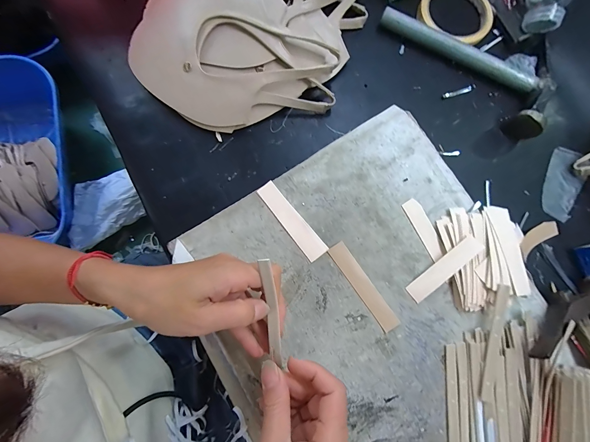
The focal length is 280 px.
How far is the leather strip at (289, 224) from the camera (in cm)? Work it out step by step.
Endpoints: (261, 186), (320, 256)
Real size: about 9.2 cm
Size in pixels = sqrt((320 - 261)^2 + (256 - 186)^2) = 92 px
Distance = focal length * real size / size in pixels = 280 * 9.2 / 92 = 28.0 cm
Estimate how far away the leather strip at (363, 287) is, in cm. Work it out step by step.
Endpoints: (333, 245), (393, 328)
Real size: about 10.1 cm
Size in pixels = sqrt((393 - 333)^2 + (328 - 245)^2) = 102 px
Distance = focal length * real size / size in pixels = 280 * 10.1 / 102 = 27.7 cm
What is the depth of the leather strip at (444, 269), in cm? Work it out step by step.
Endpoints: (411, 296), (478, 241)
Real size: about 8.7 cm
Size in pixels = sqrt((478 - 411)^2 + (296 - 241)^2) = 87 px
Distance = focal length * real size / size in pixels = 280 * 8.7 / 87 = 28.0 cm
